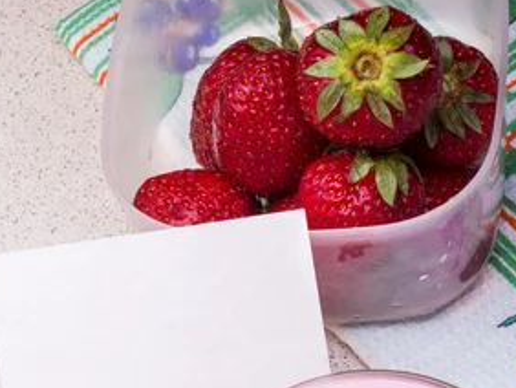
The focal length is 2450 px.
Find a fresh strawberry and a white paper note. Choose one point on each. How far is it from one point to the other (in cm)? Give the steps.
Fresh strawberry: at (264, 125), depth ≈ 61.3 cm
White paper note: at (143, 370), depth ≈ 61.6 cm
Offset across the image ≈ 6.9 cm
Depth offset = 61.6 - 61.3 = 0.3 cm
Distance = √(offset across the image² + depth offset²) = √(6.9² + 0.3²) = 6.9 cm
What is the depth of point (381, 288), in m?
0.623
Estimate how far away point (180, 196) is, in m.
0.621
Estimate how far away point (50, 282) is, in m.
0.615
